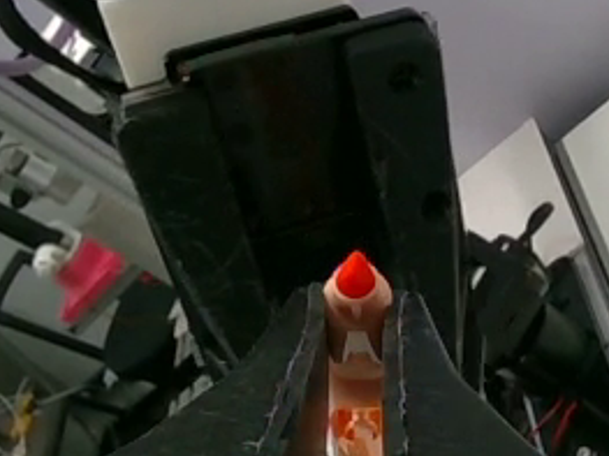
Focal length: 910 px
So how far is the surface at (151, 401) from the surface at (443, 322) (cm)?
~290.2 cm
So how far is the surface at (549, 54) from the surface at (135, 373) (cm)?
~137.7 cm
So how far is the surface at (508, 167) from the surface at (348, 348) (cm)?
~76.3 cm
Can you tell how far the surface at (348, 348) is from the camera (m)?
~0.125 m
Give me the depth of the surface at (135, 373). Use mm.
~1980 mm
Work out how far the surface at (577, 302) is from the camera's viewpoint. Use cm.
~68.4 cm
